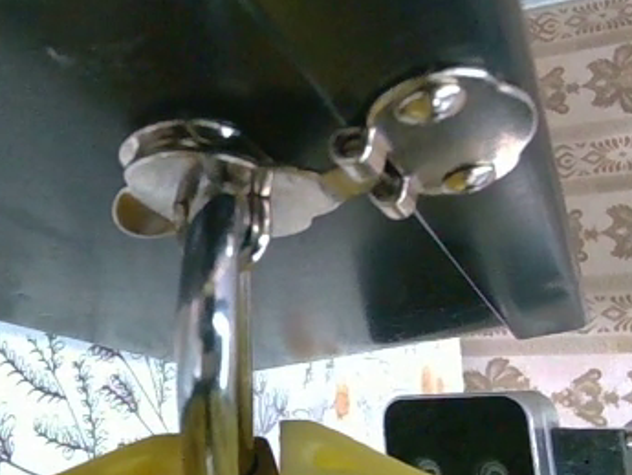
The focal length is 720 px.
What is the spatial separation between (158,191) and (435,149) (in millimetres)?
29

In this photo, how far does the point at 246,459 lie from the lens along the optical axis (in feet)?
0.228

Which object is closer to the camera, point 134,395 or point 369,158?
point 369,158

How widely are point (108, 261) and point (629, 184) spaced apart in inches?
25.24

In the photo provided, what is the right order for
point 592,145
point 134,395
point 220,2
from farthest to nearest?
point 592,145 → point 134,395 → point 220,2

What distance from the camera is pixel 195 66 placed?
63 millimetres

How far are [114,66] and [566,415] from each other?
0.651 m

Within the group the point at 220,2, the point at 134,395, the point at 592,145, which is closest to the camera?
the point at 220,2

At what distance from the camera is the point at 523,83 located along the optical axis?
0.068 metres

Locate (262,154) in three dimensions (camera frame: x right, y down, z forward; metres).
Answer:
(-0.006, -0.009, 0.074)

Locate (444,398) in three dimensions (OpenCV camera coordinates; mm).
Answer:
(34, 44, 203)

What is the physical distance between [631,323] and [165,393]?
0.543 m

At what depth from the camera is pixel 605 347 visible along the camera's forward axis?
649mm

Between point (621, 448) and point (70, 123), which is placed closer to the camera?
point (70, 123)

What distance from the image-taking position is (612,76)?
2.276ft

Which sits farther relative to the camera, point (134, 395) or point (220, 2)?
point (134, 395)

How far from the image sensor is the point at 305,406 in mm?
294

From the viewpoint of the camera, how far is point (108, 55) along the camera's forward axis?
0.061 m

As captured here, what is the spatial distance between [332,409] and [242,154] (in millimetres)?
268

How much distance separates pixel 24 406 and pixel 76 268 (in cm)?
5.4

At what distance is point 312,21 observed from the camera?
5.8 cm

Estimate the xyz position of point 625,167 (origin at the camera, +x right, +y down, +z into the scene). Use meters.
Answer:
(0.273, -0.063, 0.674)

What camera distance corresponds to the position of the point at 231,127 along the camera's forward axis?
0.071m
